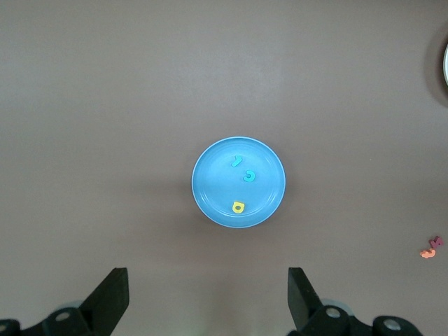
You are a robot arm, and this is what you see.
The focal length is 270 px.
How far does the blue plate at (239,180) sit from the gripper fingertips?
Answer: Approx. 43.0cm
